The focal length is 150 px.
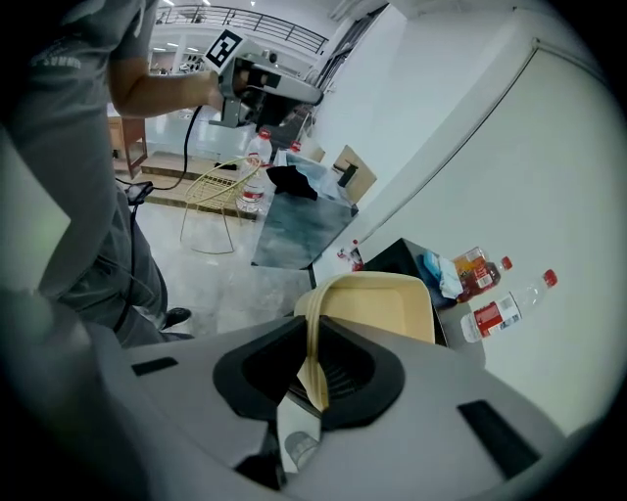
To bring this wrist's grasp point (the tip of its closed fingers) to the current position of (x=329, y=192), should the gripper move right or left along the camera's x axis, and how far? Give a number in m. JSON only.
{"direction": "right", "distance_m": 0.104}

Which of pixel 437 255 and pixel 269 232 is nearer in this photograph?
pixel 437 255

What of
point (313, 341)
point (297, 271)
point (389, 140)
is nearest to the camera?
point (313, 341)

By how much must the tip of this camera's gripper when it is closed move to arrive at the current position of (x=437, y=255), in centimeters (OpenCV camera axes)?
(29.3, -3.3, 18.0)

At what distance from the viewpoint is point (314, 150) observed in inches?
63.59

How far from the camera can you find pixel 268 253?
1.11 metres

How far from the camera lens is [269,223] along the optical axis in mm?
848

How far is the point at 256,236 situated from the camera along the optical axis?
109.7cm

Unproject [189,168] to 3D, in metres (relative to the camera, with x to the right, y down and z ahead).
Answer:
(-1.308, -0.829, 1.185)

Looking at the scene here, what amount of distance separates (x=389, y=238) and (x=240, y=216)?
4.429 ft

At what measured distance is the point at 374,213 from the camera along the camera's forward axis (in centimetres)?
92.4

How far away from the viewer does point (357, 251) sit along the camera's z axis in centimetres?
118.1

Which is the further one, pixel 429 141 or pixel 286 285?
pixel 286 285

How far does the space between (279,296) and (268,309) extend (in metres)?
0.15

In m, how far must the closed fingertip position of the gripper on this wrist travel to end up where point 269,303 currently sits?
1.11

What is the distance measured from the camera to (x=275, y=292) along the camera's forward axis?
1174 millimetres

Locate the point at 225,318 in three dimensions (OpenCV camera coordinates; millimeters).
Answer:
(-606, 491, 880)

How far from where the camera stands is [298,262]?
4.254ft

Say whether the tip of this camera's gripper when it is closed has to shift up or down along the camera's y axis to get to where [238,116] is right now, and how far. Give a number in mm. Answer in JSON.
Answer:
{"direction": "up", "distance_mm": 263}

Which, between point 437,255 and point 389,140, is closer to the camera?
point 437,255

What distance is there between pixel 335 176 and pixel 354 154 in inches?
10.02

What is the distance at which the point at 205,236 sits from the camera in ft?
3.69

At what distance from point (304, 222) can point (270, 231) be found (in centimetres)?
21.7

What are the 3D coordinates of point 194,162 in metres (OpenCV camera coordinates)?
(-1.326, -0.940, 1.255)

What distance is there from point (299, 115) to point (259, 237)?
1.61m

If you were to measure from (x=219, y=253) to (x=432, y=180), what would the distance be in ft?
5.25

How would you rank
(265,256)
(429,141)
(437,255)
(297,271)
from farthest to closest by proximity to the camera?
(297,271) > (265,256) > (429,141) > (437,255)
